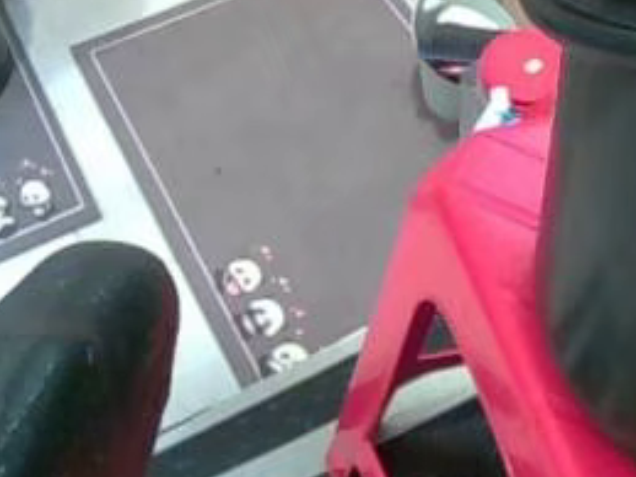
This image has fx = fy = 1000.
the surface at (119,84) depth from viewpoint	51.8 inches
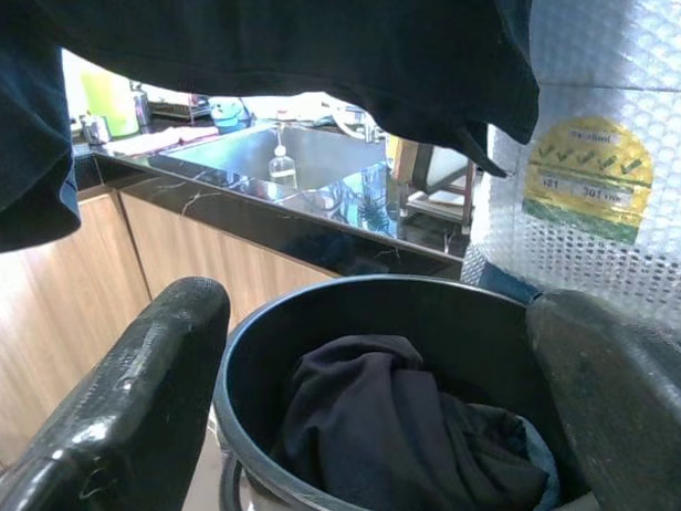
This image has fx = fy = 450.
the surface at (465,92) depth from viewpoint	9.0 inches
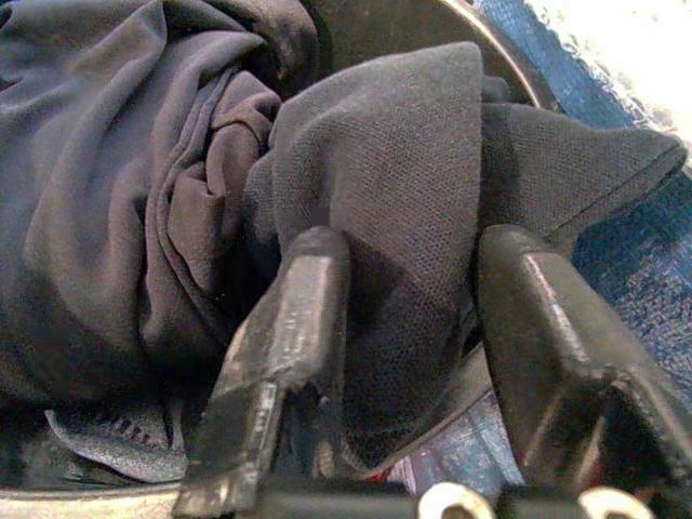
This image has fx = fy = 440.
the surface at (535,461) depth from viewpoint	2.7 inches
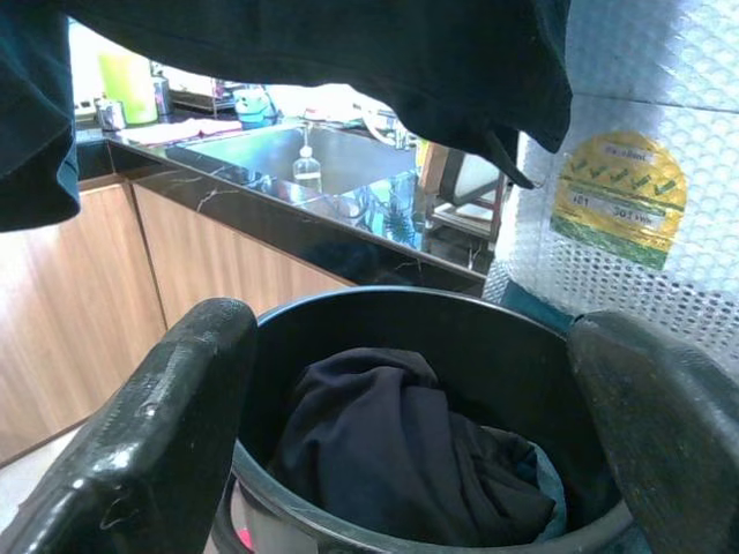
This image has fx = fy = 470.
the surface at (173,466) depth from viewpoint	2.4 inches
